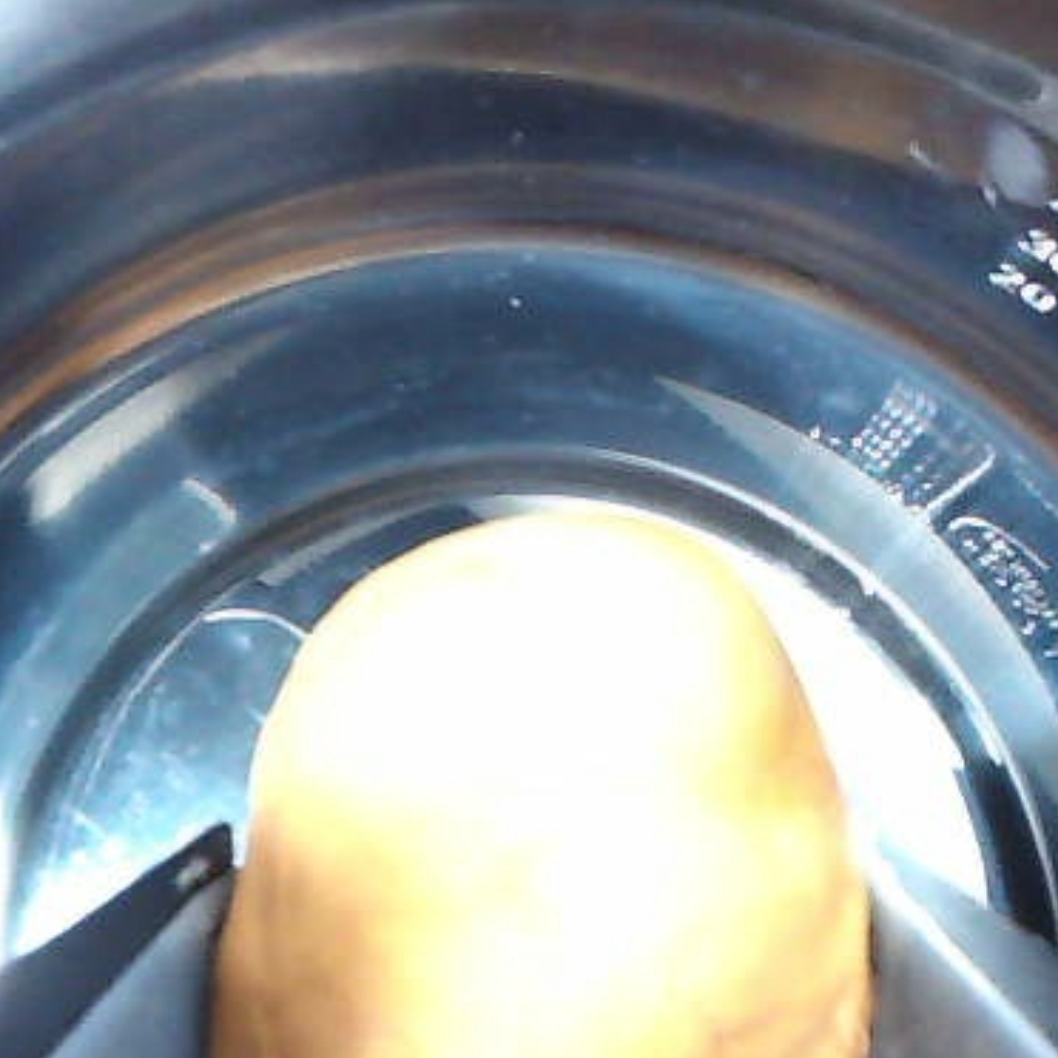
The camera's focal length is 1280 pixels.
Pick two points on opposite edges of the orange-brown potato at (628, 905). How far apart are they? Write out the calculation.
Physical span ≈ 5.5 cm
Edge pixels: (234, 905), (866, 905)
Span in the image = 866 - 234 = 632 px
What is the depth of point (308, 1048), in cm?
10.0
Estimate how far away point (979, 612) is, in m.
0.162
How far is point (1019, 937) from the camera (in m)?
0.106
